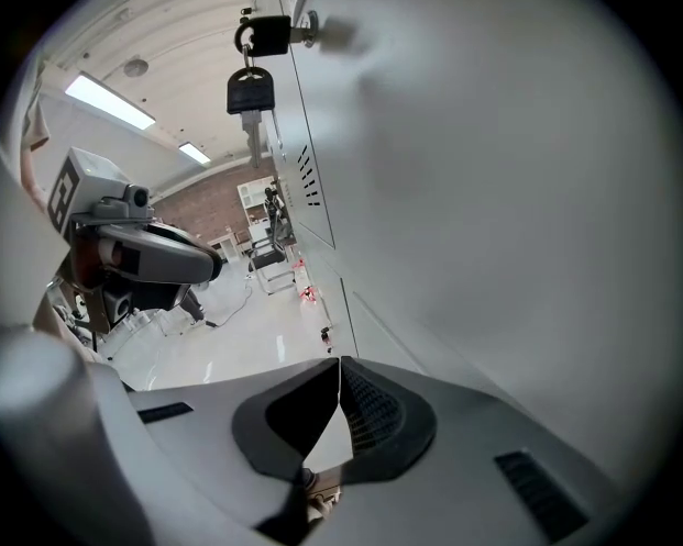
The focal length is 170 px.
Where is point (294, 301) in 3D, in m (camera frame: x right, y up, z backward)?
(-0.584, -0.354, -1.994)

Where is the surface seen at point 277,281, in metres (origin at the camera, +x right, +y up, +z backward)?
(-0.977, -0.134, -2.451)

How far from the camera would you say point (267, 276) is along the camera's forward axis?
2631 millimetres

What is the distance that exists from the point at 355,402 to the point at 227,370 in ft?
6.954

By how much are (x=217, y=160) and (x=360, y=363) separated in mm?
5210

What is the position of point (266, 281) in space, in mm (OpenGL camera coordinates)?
(-1190, -139, -2514)

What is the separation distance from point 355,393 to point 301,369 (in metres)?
0.035

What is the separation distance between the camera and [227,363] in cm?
153.6

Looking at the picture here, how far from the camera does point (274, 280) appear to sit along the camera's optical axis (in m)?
2.504

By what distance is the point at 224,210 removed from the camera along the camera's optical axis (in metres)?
3.549

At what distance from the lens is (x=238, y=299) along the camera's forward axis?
2.392m

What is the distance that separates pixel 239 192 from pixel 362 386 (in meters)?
4.965

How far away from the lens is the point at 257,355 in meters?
1.523

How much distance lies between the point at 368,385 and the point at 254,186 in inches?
199.17

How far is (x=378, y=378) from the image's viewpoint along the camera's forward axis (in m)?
0.076

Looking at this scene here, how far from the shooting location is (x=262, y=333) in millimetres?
1737

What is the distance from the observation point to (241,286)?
2671 millimetres

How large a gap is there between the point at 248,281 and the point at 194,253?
10.008ft
